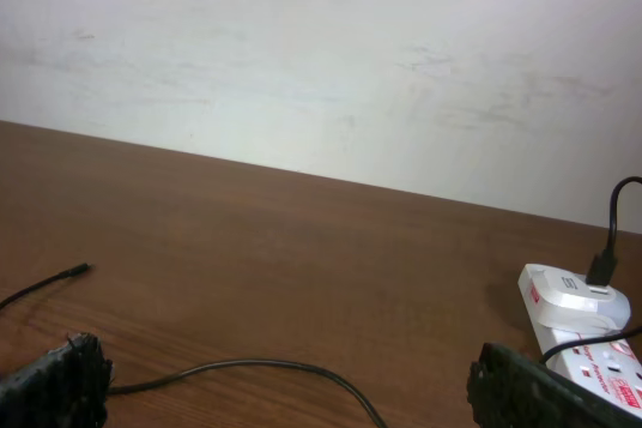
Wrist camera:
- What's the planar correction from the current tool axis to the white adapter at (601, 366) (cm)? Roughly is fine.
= right by 23, down by 16
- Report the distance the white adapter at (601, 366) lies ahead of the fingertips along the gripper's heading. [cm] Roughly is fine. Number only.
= 15
